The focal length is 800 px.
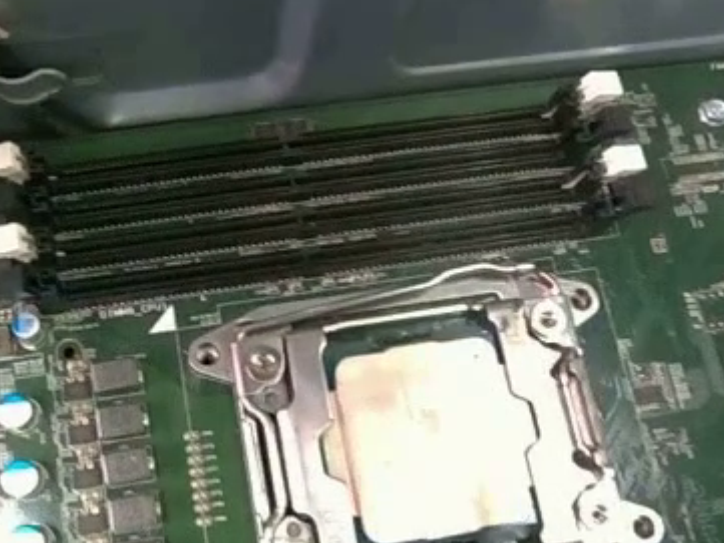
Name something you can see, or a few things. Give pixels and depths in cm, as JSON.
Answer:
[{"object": "cpu", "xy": [436, 437], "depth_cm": 18.3}]

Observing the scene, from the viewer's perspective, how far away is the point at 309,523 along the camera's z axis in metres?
0.18

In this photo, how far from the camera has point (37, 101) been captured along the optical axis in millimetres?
184

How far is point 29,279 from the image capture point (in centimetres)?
17.2

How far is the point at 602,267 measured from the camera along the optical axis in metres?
0.21

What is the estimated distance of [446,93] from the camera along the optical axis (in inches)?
8.70

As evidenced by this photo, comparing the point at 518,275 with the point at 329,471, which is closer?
the point at 329,471

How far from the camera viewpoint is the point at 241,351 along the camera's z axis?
0.19 meters

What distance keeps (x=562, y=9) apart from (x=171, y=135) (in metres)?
0.10

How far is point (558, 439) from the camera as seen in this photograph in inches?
7.49

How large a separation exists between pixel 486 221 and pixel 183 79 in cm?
8.5

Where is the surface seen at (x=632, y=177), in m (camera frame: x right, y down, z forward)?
(0.066, -0.023, 0.206)

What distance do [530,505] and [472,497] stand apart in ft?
0.05

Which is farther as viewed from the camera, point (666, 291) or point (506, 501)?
point (666, 291)

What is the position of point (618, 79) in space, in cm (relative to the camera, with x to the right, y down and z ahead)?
(6.4, -4.8, 21.1)

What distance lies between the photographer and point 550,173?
217mm

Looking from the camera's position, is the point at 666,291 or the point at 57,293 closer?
the point at 57,293

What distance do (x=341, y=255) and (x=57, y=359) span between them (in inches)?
2.91
